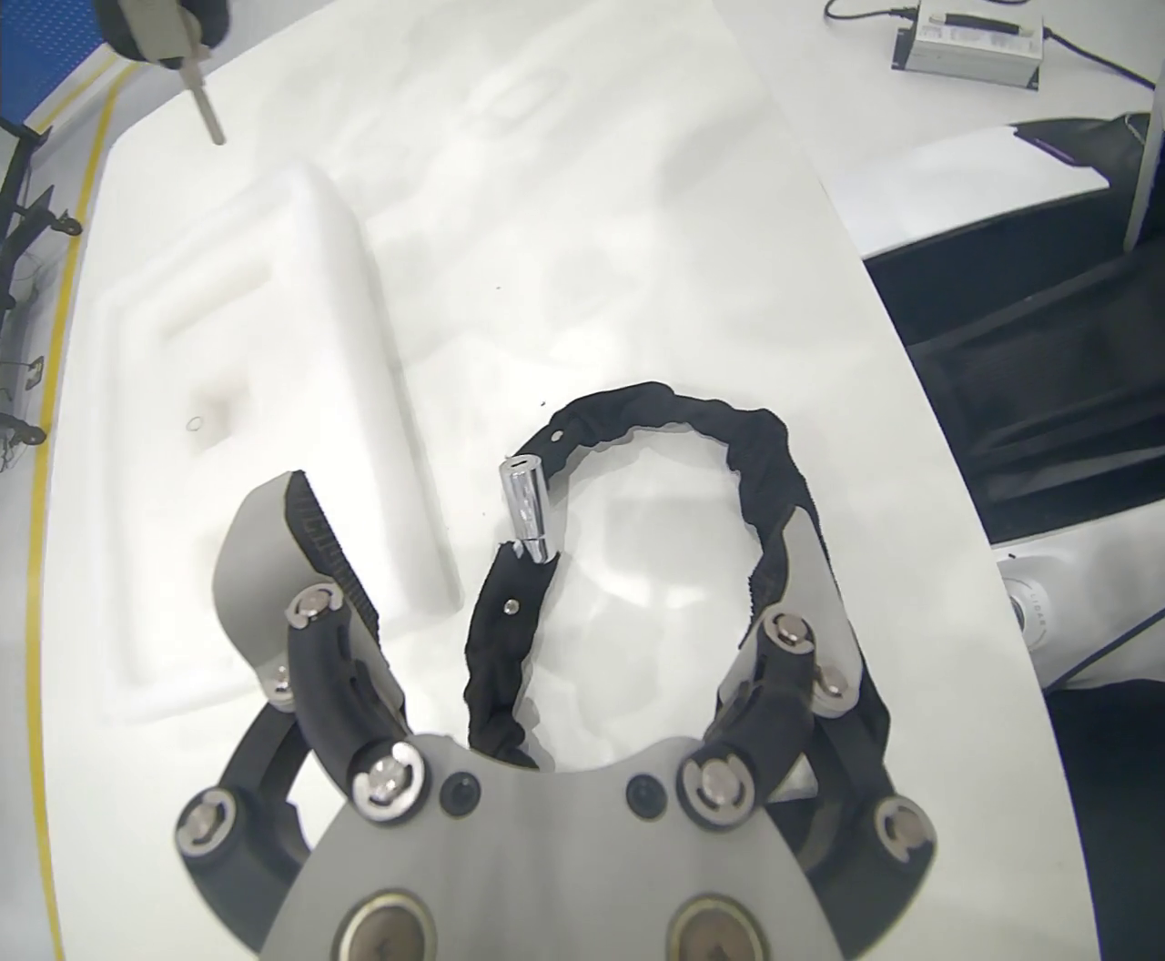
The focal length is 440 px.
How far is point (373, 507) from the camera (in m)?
0.201
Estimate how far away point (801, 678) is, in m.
0.078
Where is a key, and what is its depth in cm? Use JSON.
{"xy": [204, 98], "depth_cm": 19.7}
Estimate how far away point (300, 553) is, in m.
0.090
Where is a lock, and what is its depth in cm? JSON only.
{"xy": [758, 453], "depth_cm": 17.9}
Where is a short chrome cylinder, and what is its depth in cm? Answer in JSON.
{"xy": [527, 507], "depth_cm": 19.1}
